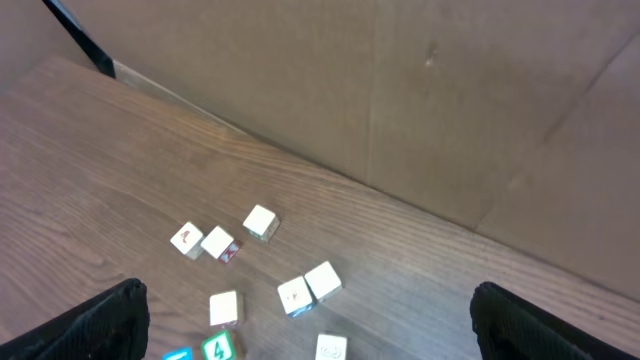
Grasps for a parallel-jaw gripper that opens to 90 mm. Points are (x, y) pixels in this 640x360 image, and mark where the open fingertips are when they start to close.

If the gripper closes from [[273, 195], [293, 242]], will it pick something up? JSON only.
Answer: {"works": false, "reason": "slips"}

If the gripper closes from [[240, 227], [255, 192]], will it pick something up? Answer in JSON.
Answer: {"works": false, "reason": "slips"}

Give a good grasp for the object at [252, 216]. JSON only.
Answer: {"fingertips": [[253, 204], [275, 251]]}

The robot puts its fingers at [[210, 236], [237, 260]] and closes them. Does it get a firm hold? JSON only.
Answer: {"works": false, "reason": "blocked"}

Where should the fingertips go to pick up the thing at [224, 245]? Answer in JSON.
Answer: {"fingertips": [[210, 265], [236, 231]]}

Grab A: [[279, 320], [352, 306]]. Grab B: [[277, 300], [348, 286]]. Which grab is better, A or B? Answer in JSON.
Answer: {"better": "B", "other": "slips"}

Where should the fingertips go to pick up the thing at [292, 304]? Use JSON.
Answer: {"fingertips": [[302, 272], [321, 314]]}

